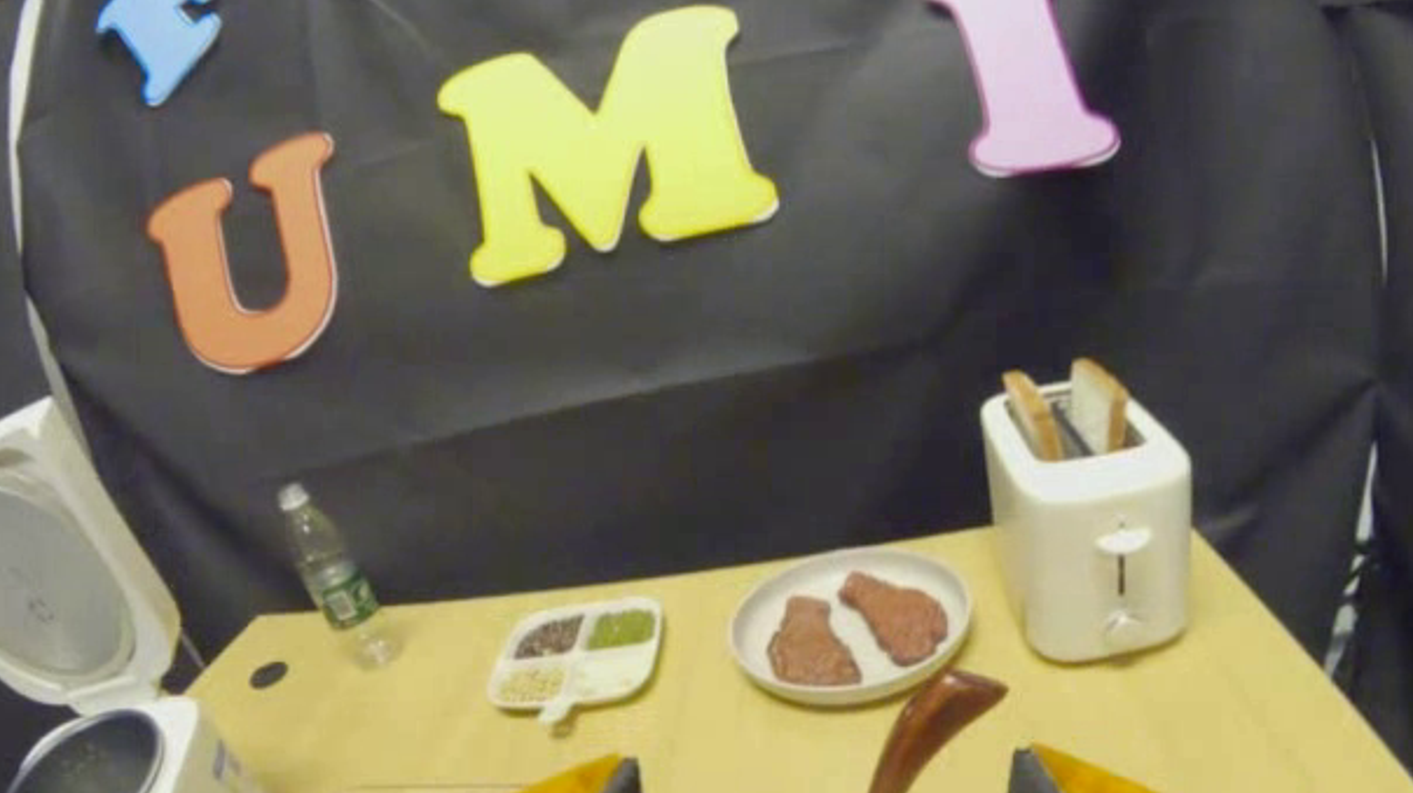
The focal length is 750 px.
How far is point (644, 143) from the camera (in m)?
0.743
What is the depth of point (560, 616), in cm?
71.8
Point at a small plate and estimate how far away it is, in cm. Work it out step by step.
Pixel: (815, 578)
Edge pixels: (730, 647), (970, 607)
Size in the image = sqrt((970 - 730)**2 + (647 - 607)**2) = 243 px
Physical size ~ 20.5 cm
Distance from the camera = focal length * physical size / size in the image = 750 * 20.5 / 243 = 63.3 cm
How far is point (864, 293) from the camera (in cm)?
79.2
